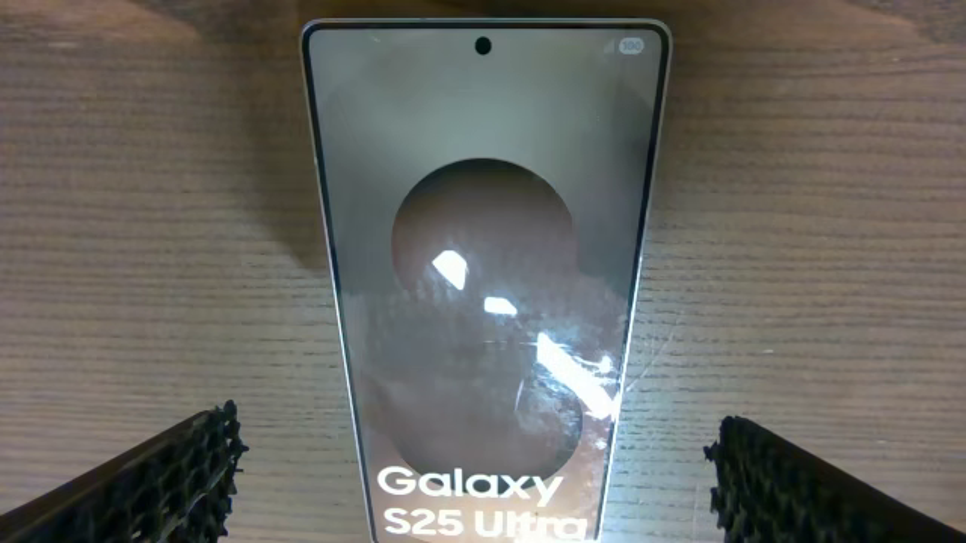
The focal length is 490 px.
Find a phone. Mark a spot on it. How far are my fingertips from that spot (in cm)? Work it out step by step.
Where the fingertips would meet: pixel (482, 445), depth ≈ 9.5 cm
Phone: pixel (485, 118), depth ≈ 10.7 cm
Ahead = object depth - fingertip depth = 10.7 - 9.5 = 1.2 cm
Right of the fingertips ≈ 0.1 cm
Down from the fingertips ≈ -6.7 cm
Straight-line distance = √(ahead² + right² + down²) = √(1.2² + 0.1² + (-6.7)²) = 6.8 cm
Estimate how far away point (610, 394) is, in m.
0.137
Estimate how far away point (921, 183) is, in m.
0.122
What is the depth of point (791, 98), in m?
0.114
